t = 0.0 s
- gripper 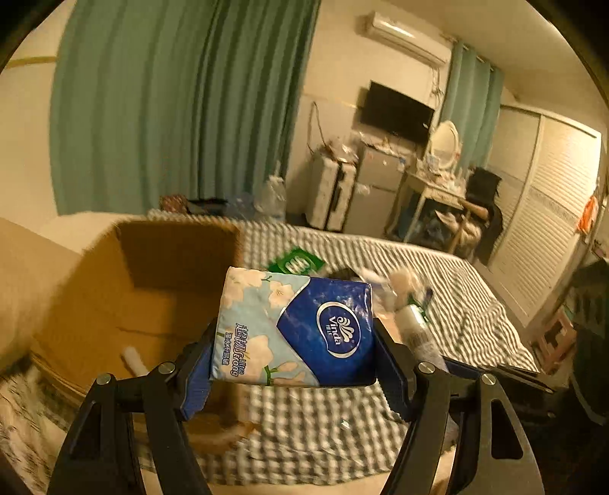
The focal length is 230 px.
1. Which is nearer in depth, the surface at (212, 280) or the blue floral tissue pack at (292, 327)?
The blue floral tissue pack at (292, 327)
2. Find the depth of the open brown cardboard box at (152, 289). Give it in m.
0.368 m
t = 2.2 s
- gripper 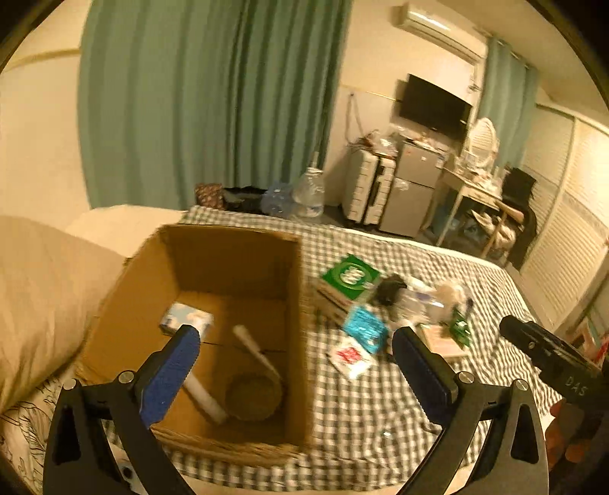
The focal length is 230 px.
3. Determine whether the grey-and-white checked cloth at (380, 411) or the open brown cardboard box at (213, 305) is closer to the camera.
The grey-and-white checked cloth
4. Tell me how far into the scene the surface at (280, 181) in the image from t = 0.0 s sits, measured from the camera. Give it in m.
1.632 m
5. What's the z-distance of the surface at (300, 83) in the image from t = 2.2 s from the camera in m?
1.568 m
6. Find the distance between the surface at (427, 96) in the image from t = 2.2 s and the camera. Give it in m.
1.409 m
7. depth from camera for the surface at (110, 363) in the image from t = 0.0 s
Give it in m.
0.241 m
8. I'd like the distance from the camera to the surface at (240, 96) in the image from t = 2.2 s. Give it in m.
1.631 m
